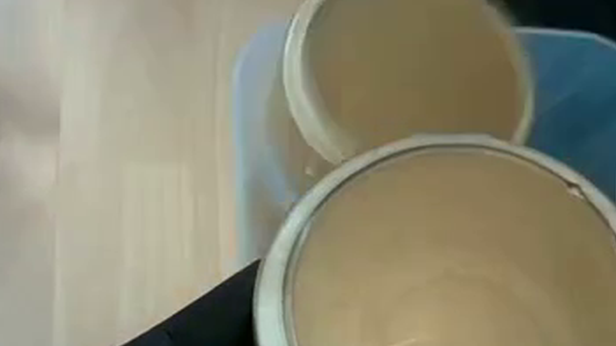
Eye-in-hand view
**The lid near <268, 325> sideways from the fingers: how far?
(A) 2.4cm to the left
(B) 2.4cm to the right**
A

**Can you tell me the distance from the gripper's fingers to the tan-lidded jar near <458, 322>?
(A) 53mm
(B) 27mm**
B

